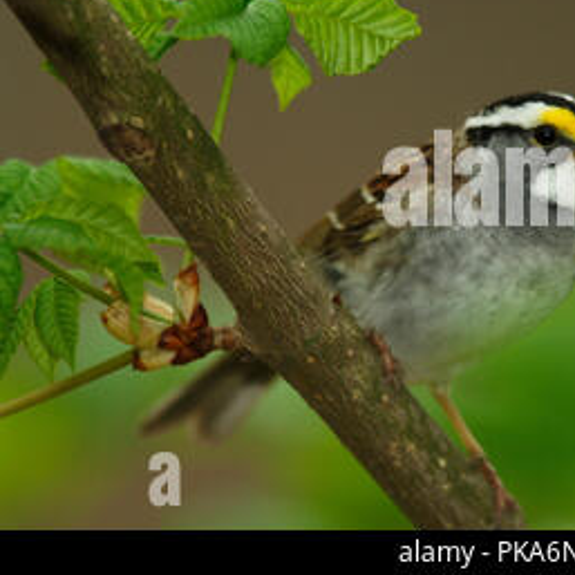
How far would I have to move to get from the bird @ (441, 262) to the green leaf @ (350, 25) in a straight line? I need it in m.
0.17 m
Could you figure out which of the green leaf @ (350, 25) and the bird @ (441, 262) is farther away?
the bird
